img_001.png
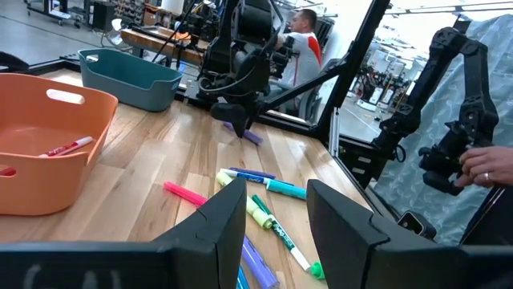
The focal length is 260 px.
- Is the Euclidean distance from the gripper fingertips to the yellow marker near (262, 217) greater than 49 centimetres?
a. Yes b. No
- b. No
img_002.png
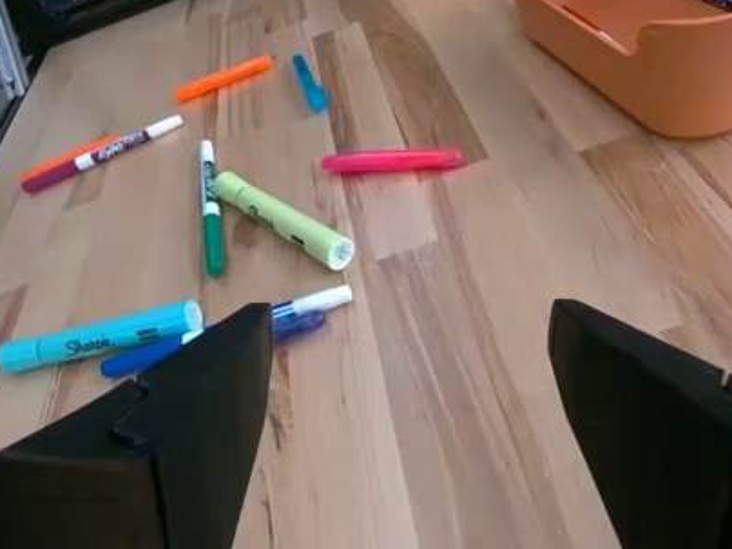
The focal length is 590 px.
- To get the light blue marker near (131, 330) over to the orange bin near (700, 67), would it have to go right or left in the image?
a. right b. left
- a. right
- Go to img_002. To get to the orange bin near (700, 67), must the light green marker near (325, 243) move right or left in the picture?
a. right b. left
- a. right
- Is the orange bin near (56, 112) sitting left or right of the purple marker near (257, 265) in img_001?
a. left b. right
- a. left
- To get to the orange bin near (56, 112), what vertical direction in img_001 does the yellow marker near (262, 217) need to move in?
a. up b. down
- a. up
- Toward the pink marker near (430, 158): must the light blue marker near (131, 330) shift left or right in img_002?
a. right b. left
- a. right
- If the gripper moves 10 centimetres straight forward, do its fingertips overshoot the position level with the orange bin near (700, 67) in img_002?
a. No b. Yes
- a. No
